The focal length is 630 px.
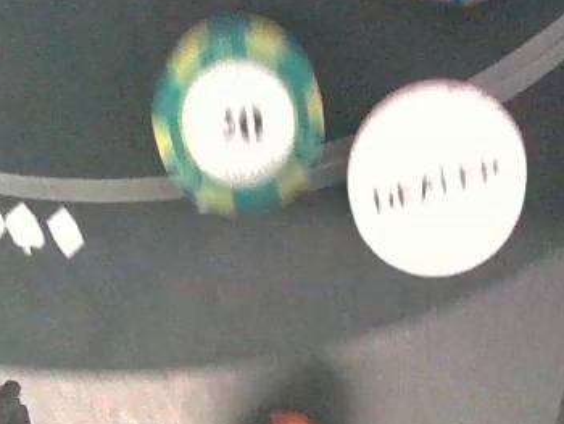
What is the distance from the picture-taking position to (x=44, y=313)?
0.168 meters

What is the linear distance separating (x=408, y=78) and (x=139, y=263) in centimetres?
8.6

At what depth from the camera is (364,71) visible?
0.163 meters

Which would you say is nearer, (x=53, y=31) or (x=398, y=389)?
(x=53, y=31)

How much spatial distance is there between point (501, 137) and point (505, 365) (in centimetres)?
6.4

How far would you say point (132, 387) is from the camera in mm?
174

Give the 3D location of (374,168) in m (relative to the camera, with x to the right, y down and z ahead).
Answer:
(0.024, -0.011, 0.163)

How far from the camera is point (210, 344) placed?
0.171 m

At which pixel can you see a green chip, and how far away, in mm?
[237, 116], 145 mm

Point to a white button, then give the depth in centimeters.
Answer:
(435,178), 16.4 centimeters

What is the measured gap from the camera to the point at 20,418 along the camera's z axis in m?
0.092

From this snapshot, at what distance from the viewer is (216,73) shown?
144 mm

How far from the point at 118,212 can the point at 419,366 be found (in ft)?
0.305

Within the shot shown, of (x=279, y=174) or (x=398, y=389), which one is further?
(x=398, y=389)

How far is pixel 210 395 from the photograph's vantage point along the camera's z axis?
17.6 centimetres

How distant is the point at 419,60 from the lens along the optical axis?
0.164 m

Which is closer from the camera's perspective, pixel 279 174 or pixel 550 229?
pixel 279 174

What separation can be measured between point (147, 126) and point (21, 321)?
0.062 m

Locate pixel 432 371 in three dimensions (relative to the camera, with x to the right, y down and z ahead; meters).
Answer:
(0.042, 0.045, 0.178)
